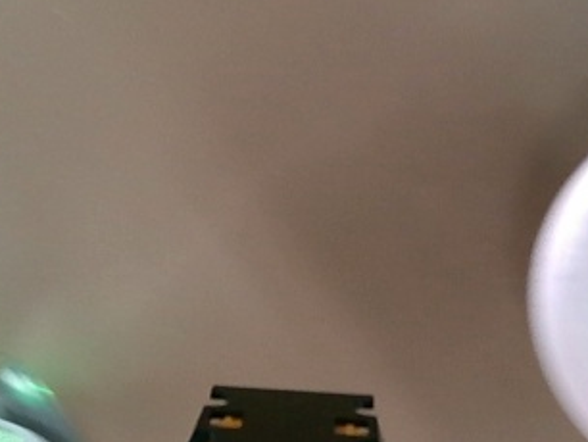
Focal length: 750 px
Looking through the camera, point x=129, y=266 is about 47.6 cm away.
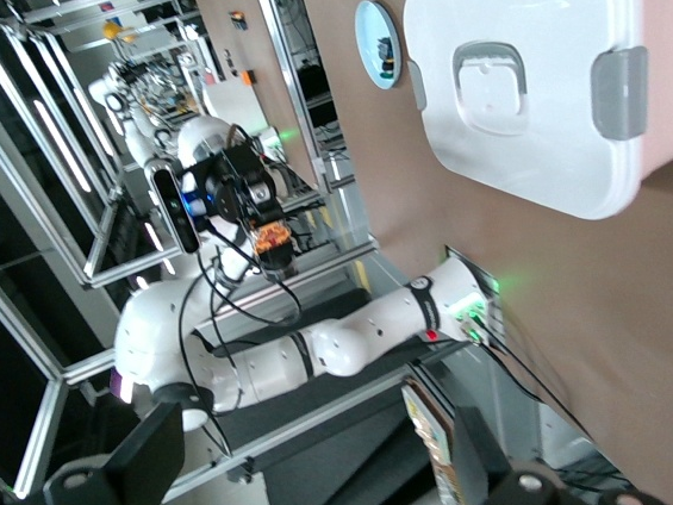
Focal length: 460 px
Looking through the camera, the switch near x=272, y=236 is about 47.1 cm away.
